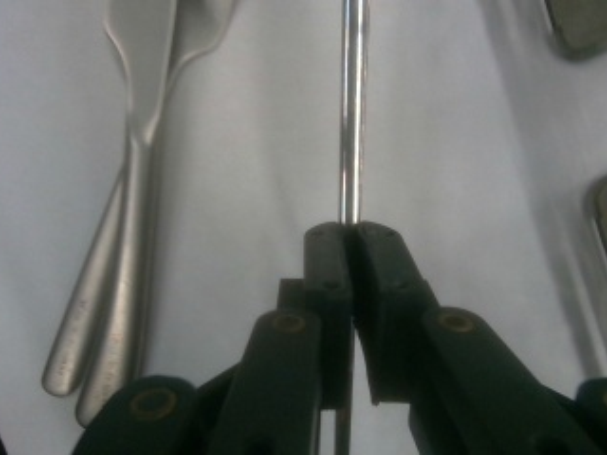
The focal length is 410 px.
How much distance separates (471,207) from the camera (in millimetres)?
157

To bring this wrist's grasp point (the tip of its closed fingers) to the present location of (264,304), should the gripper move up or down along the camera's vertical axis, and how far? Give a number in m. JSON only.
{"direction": "down", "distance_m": 0.022}

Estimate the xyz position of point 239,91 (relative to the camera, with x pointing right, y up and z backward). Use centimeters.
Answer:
(-2.3, 4.9, -15.0)

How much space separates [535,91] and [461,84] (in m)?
0.029

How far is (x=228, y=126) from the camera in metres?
0.151

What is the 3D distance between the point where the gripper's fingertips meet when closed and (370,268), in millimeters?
33

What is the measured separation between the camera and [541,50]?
0.506 feet

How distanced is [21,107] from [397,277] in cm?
14.7

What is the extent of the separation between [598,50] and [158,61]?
6.15 inches

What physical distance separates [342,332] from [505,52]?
137 millimetres

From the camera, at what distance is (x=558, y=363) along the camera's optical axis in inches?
6.39

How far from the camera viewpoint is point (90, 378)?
0.488ft

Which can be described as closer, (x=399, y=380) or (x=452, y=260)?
(x=399, y=380)

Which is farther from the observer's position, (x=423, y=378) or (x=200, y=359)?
(x=200, y=359)

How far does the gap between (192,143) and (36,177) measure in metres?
0.057

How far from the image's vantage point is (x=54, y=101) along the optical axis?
0.484 feet

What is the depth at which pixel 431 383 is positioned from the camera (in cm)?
6.3

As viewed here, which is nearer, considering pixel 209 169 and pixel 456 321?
pixel 456 321

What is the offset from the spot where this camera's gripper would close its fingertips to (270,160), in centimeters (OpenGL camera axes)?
(-2.3, 3.1, -4.0)

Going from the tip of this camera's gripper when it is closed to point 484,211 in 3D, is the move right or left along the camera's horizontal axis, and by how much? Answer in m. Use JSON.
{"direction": "right", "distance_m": 0.059}

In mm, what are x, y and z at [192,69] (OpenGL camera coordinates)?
(-40, 57, -149)

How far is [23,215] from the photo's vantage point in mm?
149

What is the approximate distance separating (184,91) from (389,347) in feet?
0.392

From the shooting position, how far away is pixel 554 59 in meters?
0.155

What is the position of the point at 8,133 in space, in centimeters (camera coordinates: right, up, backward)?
(-10.4, 3.3, -14.7)
